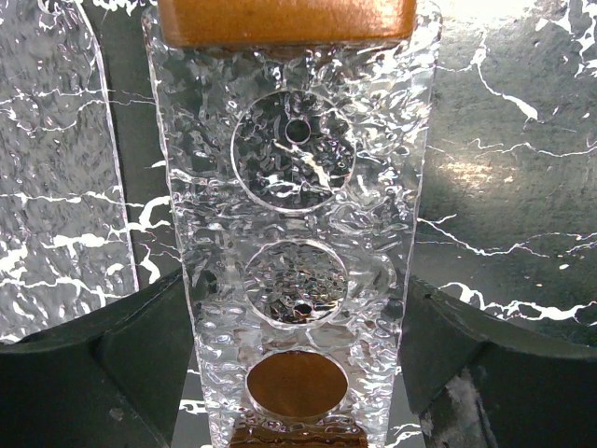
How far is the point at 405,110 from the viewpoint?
3.37 inches

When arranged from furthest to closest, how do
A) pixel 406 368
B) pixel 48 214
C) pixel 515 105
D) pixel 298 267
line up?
pixel 48 214 → pixel 515 105 → pixel 406 368 → pixel 298 267

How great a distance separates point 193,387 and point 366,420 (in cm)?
15.0

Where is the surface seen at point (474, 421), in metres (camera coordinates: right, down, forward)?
(0.036, 0.040, 0.075)

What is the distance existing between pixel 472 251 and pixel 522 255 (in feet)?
0.089

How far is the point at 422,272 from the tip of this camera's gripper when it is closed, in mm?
83

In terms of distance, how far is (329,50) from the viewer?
0.079m

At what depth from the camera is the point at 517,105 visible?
160mm

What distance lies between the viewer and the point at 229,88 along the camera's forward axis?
0.271ft

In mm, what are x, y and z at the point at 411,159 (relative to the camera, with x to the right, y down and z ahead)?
(28, -17, 91)

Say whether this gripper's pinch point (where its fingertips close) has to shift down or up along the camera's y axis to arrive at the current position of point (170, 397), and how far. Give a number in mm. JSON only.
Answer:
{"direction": "down", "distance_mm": 31}

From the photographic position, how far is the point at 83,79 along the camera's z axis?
0.527 feet

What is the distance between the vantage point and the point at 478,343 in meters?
0.073

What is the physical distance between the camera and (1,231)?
7.58 inches

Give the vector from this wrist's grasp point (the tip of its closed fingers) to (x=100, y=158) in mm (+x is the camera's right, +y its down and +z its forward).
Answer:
(-95, -53, 26)

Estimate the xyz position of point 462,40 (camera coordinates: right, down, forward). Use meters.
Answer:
(0.068, -0.078, 0.150)

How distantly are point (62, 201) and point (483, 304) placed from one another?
23.4cm

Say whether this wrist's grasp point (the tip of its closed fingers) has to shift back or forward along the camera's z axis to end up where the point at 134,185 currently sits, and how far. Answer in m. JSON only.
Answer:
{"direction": "forward", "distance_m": 0.032}

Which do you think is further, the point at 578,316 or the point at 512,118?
the point at 578,316

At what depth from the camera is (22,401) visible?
55mm

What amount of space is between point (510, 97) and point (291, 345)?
0.465 feet

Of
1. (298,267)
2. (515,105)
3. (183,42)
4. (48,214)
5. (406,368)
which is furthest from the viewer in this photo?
(48,214)

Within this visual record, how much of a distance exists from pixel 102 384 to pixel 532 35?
19.1 centimetres

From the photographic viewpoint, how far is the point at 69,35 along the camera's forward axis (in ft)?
0.504

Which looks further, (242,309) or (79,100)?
(79,100)

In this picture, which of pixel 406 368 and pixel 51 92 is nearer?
pixel 406 368

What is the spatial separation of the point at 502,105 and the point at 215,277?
5.69 inches
